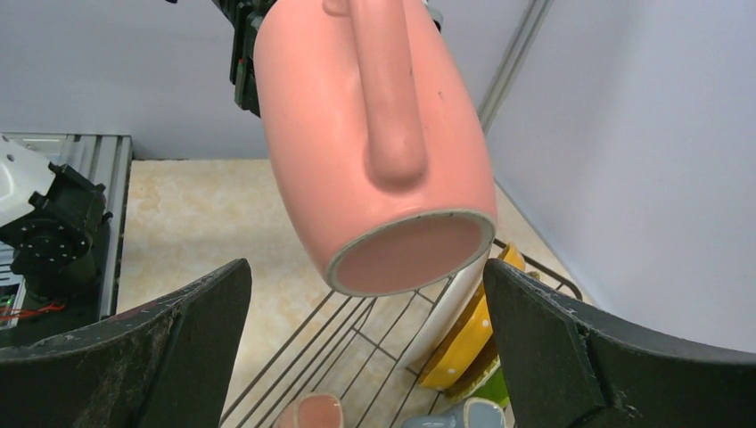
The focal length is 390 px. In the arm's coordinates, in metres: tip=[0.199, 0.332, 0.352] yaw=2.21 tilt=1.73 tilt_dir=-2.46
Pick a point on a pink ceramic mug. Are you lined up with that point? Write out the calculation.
Pink ceramic mug: at (373, 133)
Spot straight below the gripper: (368, 269)
Error right in the picture ≈ -0.014 m
Error up in the picture ≈ -0.007 m (as if seen from straight overhead; perspective puts the point's pixel above the landing spot)
Picture right, in the arm's axes = (cos(yaw), sin(yaw)) = (cos(2.21), sin(2.21)) = (-0.597, 0.803)
Picture up, in the arm's axes = (-sin(yaw), cos(yaw)) = (-0.803, -0.597)
Move = error right × picture right + error up × picture up = -0.014 × (-0.597, 0.803) + (-0.007) × (-0.803, -0.597) = (0.014, -0.007) m
Target = tip + move = (0.199, 0.332) + (0.014, -0.007) = (0.213, 0.325) m
Length of the move = √(0.014² + (-0.007)²) = 0.016 m
Lined up (within 0.02 m)? 0.016 < 0.02, so yes
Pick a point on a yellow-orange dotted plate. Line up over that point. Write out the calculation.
Yellow-orange dotted plate: at (471, 332)
Spot straight below the gripper: (368, 269)
Error right in the picture ≈ 0.141 m
Error up in the picture ≈ 0.101 m (as if seen from straight overhead; perspective puts the point's pixel below the landing spot)
Picture right, in the arm's axes = (cos(yaw), sin(yaw)) = (cos(2.21), sin(2.21)) = (-0.597, 0.803)
Picture up, in the arm's axes = (-sin(yaw), cos(yaw)) = (-0.803, -0.597)
Move = error right × picture right + error up × picture up = 0.141 × (-0.597, 0.803) + 0.101 × (-0.803, -0.597) = (-0.165, 0.053) m
Target = tip + move = (0.199, 0.332) + (-0.165, 0.053) = (0.034, 0.385) m
Length of the move = √((-0.165)² + 0.053²) = 0.173 m
Lined up to begin with (within 0.02 m)? 0.173 ≥ 0.02, so no
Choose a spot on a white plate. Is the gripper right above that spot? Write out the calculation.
White plate: at (437, 325)
Spot straight below the gripper: (368, 269)
Error right in the picture ≈ 0.113 m
Error up in the picture ≈ 0.110 m (as if seen from straight overhead; perspective puts the point's pixel below the landing spot)
Picture right, in the arm's axes = (cos(yaw), sin(yaw)) = (cos(2.21), sin(2.21)) = (-0.597, 0.803)
Picture up, in the arm's axes = (-sin(yaw), cos(yaw)) = (-0.803, -0.597)
Move = error right × picture right + error up × picture up = 0.113 × (-0.597, 0.803) + 0.110 × (-0.803, -0.597) = (-0.156, 0.025) m
Target = tip + move = (0.199, 0.332) + (-0.156, 0.025) = (0.043, 0.357) m
Length of the move = √((-0.156)² + 0.025²) = 0.158 m
Lined up (within 0.02 m)? 0.158 ≥ 0.02, so no
